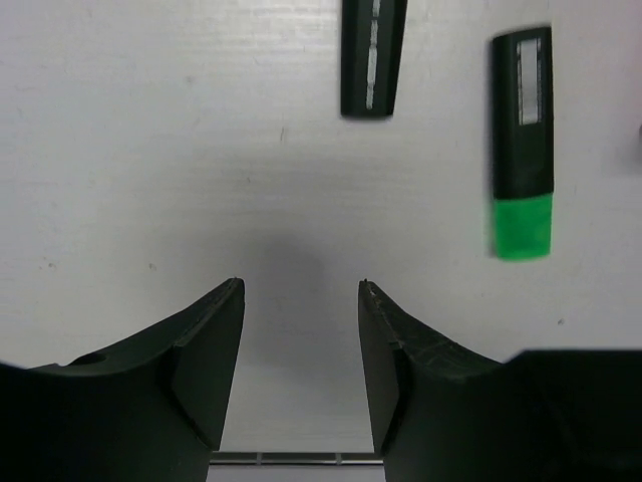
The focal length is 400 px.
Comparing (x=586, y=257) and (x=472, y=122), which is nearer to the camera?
(x=472, y=122)

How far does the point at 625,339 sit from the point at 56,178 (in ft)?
1.062

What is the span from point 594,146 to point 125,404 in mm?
222

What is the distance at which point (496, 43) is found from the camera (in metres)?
0.168

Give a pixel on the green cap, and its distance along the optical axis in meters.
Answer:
(523, 227), 0.188 meters

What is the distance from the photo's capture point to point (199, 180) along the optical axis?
193mm

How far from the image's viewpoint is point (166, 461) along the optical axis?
7.7 centimetres

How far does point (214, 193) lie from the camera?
19.6cm

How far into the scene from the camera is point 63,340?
226mm

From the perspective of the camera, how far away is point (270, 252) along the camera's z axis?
0.680 feet

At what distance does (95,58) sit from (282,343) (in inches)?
6.68

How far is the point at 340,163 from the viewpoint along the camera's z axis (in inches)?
7.52

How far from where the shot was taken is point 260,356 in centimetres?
23.1

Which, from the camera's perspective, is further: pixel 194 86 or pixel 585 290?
pixel 585 290

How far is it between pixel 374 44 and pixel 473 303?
14.4 cm

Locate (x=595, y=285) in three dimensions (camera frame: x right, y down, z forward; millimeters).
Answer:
(156, 23, 215)

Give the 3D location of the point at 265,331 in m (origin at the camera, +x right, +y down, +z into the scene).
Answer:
(-0.027, 0.050, 0.225)

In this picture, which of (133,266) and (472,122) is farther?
(133,266)
